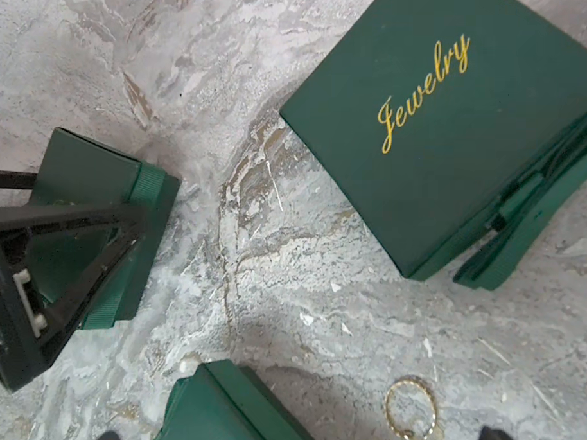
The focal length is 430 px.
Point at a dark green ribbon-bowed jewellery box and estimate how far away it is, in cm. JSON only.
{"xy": [456, 110], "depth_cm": 14.7}
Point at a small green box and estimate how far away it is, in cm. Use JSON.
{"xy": [88, 174], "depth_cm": 23.9}
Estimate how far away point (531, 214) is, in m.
0.134
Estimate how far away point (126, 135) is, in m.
0.288
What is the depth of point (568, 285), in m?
0.152
